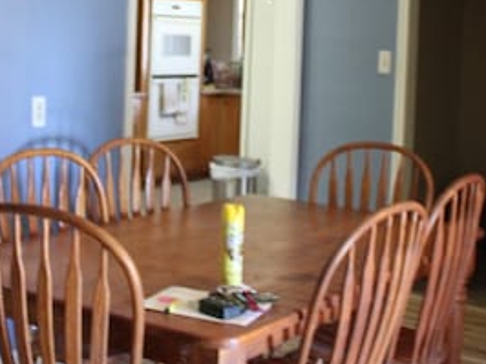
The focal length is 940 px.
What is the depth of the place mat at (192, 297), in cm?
216.5
